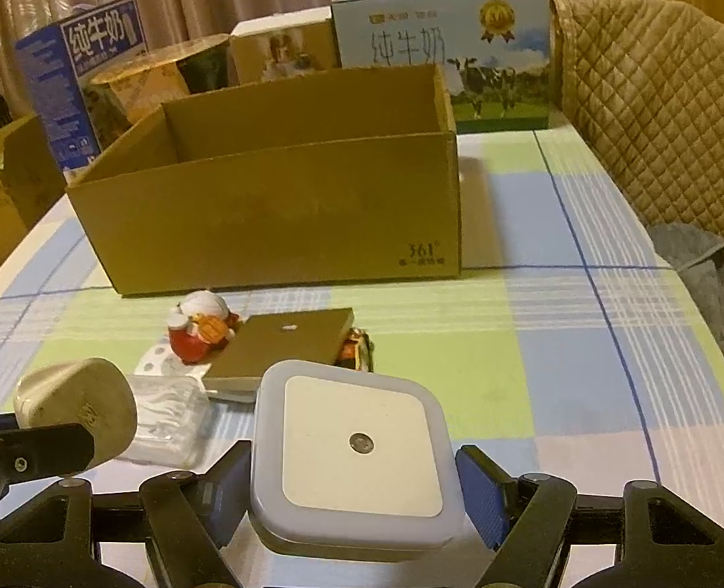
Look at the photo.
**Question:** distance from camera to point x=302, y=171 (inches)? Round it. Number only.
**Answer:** 14

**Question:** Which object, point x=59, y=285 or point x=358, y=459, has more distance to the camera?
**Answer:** point x=59, y=285

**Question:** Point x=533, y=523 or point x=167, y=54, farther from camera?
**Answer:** point x=167, y=54

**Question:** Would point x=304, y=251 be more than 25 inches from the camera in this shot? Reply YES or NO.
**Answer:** NO

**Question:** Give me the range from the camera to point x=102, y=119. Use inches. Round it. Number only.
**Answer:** 24

